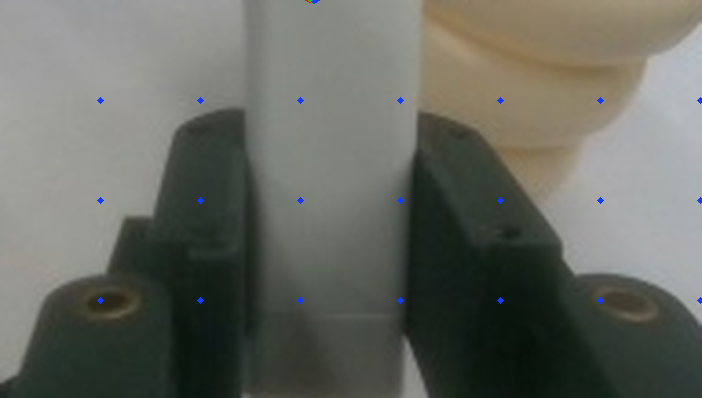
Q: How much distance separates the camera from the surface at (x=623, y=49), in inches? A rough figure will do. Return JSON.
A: {"result_in": 8}
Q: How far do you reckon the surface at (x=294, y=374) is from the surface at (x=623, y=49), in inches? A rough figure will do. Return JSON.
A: {"result_in": 6}
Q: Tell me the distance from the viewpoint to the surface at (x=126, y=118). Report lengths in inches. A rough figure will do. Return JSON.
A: {"result_in": 9}
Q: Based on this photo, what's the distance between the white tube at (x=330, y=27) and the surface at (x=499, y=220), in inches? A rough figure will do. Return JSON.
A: {"result_in": 1}
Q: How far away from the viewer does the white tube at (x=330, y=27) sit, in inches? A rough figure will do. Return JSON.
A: {"result_in": 3}
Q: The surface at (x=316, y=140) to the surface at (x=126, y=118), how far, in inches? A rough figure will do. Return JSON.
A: {"result_in": 6}
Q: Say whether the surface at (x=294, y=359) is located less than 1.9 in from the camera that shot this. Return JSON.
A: {"result": false}
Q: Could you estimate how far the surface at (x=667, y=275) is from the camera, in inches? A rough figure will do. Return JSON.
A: {"result_in": 11}
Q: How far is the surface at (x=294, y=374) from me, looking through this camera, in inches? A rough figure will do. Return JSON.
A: {"result_in": 4}
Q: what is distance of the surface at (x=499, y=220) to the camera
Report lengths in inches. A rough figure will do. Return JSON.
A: {"result_in": 3}
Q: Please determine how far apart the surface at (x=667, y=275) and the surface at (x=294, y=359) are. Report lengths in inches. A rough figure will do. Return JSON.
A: {"result_in": 8}
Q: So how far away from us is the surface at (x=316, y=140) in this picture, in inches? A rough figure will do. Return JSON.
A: {"result_in": 3}
